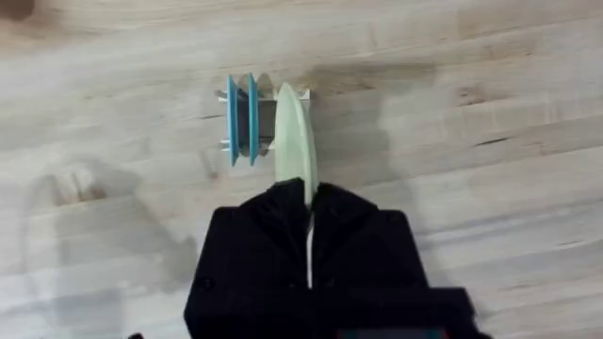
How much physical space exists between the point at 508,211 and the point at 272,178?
0.351 m

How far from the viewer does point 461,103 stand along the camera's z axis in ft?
1.605

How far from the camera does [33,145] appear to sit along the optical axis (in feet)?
1.624

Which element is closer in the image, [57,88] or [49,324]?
[57,88]

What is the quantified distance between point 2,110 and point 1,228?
0.568ft

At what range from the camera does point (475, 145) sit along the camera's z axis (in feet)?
1.630

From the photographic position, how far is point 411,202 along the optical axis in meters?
0.507

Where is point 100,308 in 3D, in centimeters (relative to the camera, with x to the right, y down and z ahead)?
(-31.2, 21.9, 52.3)

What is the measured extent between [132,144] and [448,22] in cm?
47.8

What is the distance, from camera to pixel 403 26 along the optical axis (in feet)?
1.563

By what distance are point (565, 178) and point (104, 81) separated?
26.70 inches

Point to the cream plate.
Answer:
(293, 141)

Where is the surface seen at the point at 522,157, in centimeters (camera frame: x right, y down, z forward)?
(31.5, -1.0, 49.9)

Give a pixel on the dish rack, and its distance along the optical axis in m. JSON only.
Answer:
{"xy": [267, 120], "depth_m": 0.492}

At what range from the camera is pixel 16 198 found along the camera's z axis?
50.3cm

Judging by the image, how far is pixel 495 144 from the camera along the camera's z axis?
497 mm

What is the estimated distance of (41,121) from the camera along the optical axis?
19.33 inches

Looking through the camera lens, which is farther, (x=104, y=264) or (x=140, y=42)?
(x=104, y=264)
